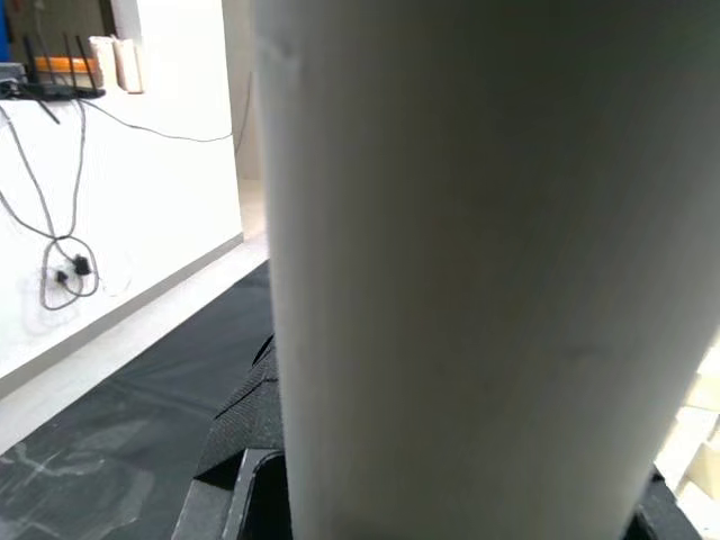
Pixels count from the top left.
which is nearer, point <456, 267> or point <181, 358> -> point <456, 267>
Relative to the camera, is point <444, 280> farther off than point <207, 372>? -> no
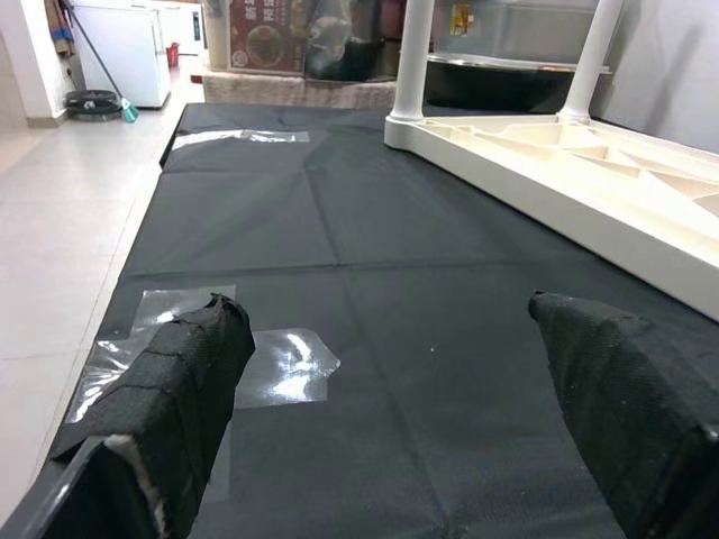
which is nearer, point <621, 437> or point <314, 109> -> point <621, 437>
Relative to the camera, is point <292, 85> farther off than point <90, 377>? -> yes
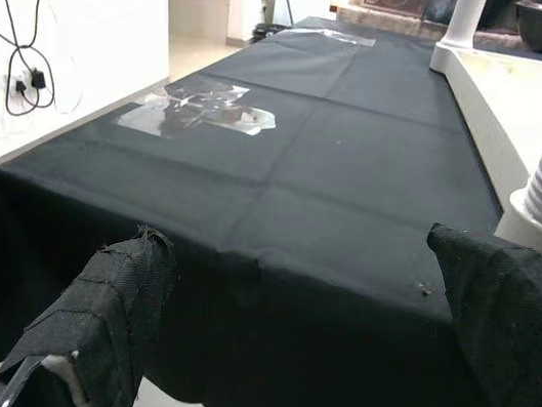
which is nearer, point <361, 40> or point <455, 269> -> point <455, 269>
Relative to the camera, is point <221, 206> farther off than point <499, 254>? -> yes
